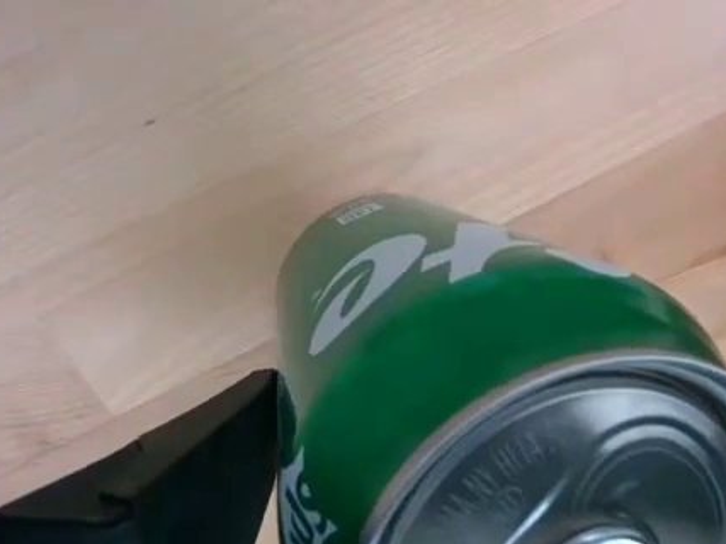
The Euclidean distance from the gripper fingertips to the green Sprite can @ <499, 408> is 1.8 in.
